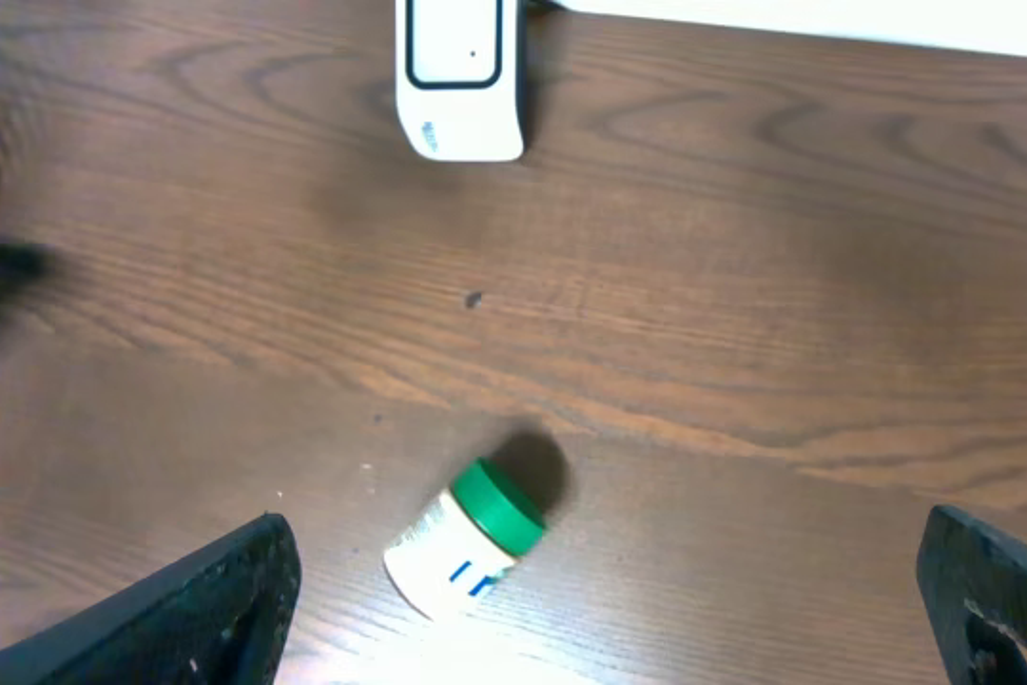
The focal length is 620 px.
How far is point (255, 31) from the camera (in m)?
0.552
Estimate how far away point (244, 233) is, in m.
0.504
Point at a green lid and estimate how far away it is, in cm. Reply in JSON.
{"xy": [491, 497], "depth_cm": 37.8}
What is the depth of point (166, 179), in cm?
52.3
